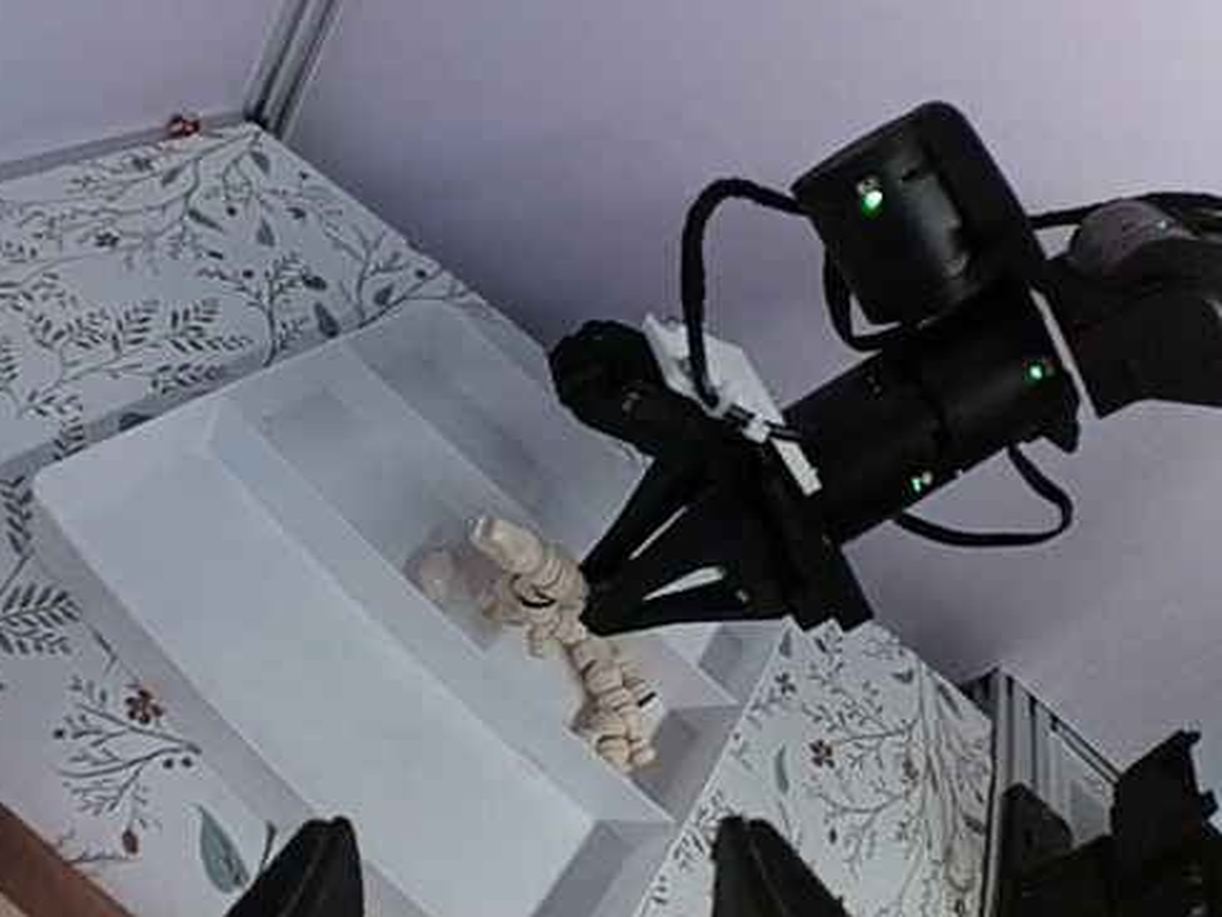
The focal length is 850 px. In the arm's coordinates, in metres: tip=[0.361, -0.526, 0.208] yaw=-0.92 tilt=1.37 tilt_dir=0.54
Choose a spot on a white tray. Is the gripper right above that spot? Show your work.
White tray: pixel (233, 540)
Spot straight below the gripper: below the image
Error right in the image: about -0.040 m
Error up in the image: about 0.194 m
Image right, in the arm's axes = (cos(yaw), sin(yaw)) = (cos(-0.92), sin(-0.92)) = (0.606, -0.796)
Image up, in the arm's axes = (-sin(yaw), cos(yaw)) = (0.796, 0.606)
Move = error right * image right + error up * image up = -0.040 * (0.606, -0.796) + 0.194 * (0.796, 0.606) = (0.130, 0.149) m
Target = tip + move = (0.361, -0.526) + (0.130, 0.149) = (0.491, -0.377) m
Distance to move = sqrt(0.130^2 + 0.149^2) = 0.198 m
Lined up (within 0.02 m)? 0.198 >= 0.02, so no
